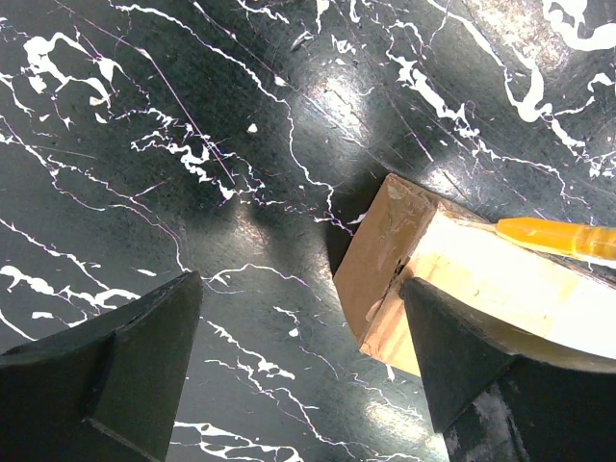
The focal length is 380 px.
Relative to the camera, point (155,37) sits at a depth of 0.176 metres.
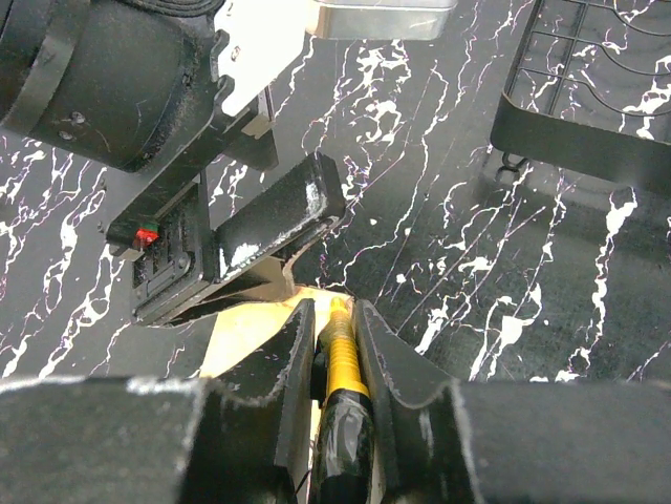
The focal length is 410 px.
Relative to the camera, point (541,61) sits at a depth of 0.330 metres.
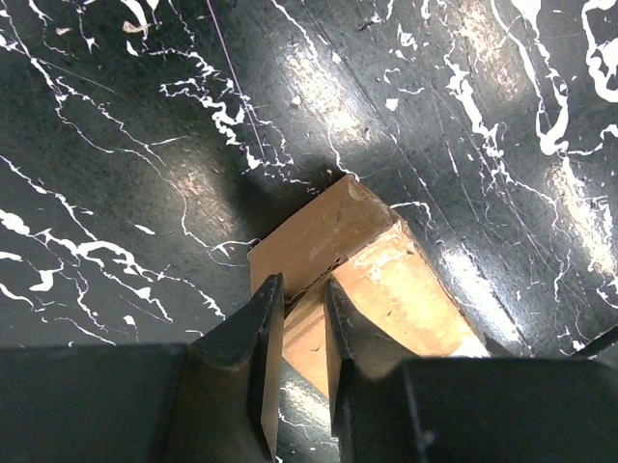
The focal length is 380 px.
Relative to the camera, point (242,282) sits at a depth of 0.221 metres.
